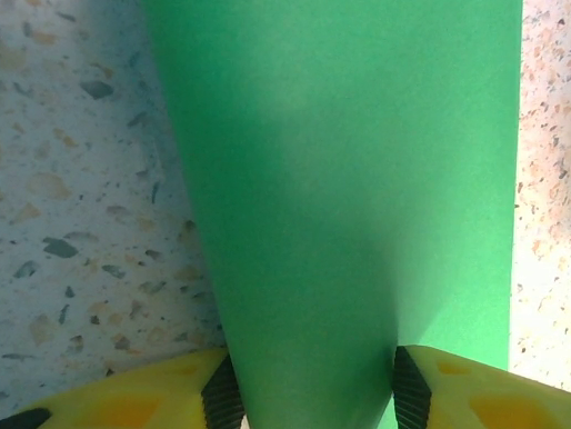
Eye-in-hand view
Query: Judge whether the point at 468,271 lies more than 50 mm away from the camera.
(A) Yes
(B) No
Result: (A) Yes
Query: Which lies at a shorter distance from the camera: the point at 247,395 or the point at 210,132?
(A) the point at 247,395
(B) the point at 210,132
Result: (B) the point at 210,132
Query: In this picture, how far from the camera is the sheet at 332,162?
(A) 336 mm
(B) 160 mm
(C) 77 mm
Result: (C) 77 mm
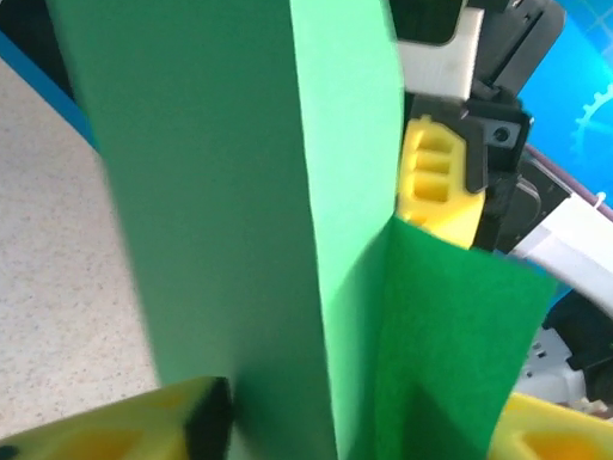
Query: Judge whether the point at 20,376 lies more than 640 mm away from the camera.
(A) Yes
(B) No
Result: (B) No
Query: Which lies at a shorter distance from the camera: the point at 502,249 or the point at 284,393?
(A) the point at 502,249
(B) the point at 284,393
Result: (B) the point at 284,393
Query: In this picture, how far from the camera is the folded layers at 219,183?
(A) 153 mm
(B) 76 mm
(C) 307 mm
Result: (B) 76 mm
